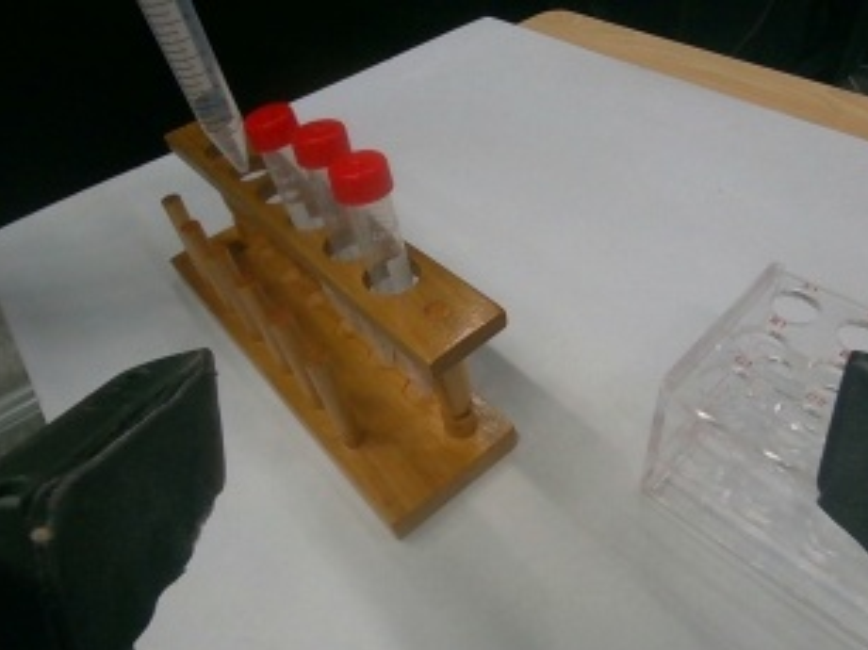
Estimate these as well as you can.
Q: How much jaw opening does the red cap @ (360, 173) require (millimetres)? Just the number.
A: 19
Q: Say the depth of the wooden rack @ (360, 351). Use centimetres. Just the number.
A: 30.7
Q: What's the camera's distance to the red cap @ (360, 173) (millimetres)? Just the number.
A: 200
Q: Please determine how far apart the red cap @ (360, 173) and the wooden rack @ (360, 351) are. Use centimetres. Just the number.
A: 12.4
